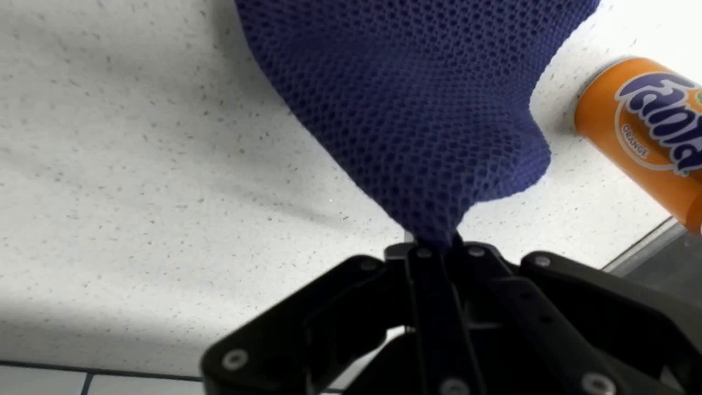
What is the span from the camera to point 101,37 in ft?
0.59

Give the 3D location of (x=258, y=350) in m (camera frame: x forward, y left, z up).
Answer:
(0.086, 0.021, -0.034)

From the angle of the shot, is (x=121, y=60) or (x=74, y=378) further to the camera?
(x=74, y=378)

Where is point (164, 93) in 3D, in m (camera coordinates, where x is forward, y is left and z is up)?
(0.203, 0.097, 0.050)

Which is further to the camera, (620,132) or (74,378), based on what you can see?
(74,378)

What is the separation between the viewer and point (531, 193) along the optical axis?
303mm

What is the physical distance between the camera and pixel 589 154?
0.945ft

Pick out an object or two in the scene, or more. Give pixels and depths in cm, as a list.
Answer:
- black linkages [296, 323]: 9.5 cm

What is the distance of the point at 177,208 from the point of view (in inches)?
9.91

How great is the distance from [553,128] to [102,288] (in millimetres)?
331

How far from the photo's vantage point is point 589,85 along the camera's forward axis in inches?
9.59

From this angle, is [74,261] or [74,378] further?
[74,378]

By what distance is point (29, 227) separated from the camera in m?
0.24

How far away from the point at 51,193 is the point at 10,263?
0.07 meters

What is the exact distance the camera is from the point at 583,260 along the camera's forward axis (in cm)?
37.7

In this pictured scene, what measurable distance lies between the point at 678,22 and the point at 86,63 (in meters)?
0.32

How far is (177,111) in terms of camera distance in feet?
0.69

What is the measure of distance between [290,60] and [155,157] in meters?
0.11
